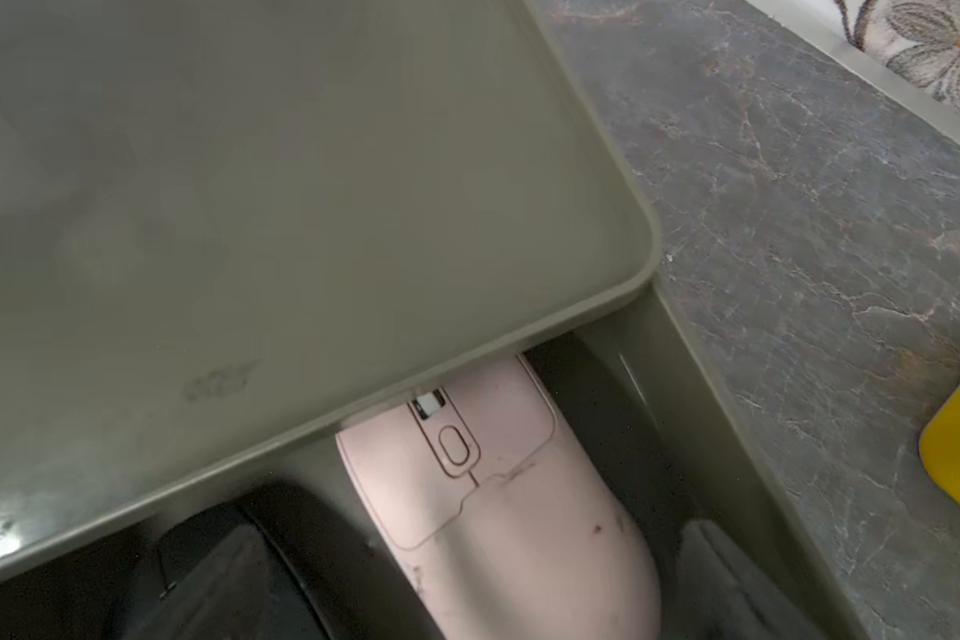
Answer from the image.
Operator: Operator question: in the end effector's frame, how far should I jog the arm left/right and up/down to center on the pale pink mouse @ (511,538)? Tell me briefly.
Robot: Shift 12 millimeters to the right and 26 millimeters down.
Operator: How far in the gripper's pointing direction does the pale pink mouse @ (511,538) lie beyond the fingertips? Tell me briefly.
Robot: That'd be 25 millimeters.
